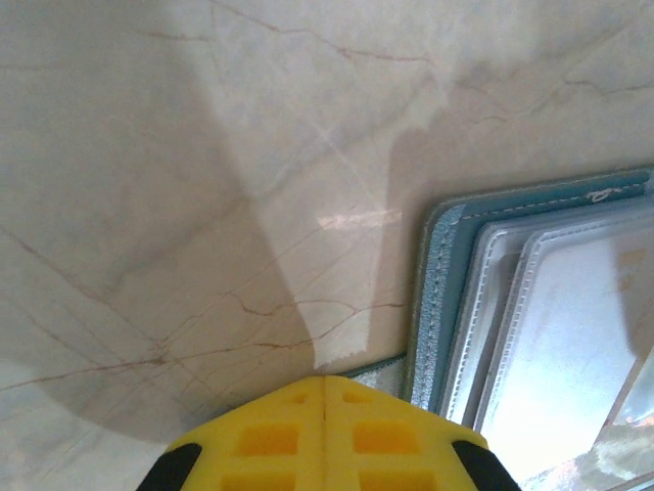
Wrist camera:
I need the actual distance from the spot at (297, 310) to the spot at (60, 388), not the on-screen one.
(a) 3.2in
(b) 1.8in
b
how far away is the spot at (191, 405) from the camera in this shot
(a) 3.3in
(b) 2.3in
(c) 4.8in
(d) 1.6in
a
What's the depth of the spot at (420, 133) in this frame?
(a) 5.4in
(b) 10.4in
(c) 20.1in
(d) 2.8in
d
distance from camera to the spot at (60, 388)?
(a) 0.7in
(b) 1.4in
(c) 2.8in
(d) 0.4in
c
The spot at (297, 310) — depth?
(a) 3.2in
(b) 4.5in
a
What's the range from the camera to the spot at (641, 298)?
(a) 7.8in
(b) 3.9in
b
